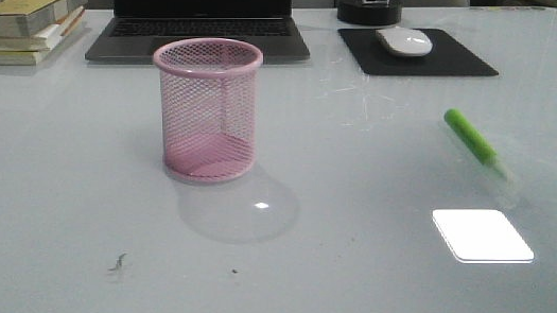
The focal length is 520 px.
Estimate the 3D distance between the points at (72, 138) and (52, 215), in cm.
12.7
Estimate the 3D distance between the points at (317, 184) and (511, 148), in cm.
20.0
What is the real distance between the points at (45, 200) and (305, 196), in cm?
20.7
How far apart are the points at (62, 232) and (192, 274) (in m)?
0.105
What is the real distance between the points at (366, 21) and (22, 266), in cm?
67.7
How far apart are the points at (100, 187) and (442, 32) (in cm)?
65.1
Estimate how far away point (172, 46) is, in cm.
45.4
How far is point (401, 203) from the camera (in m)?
0.408
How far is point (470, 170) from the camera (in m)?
0.451
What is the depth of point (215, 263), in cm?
34.8
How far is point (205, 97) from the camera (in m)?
0.400
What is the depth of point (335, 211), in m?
0.400
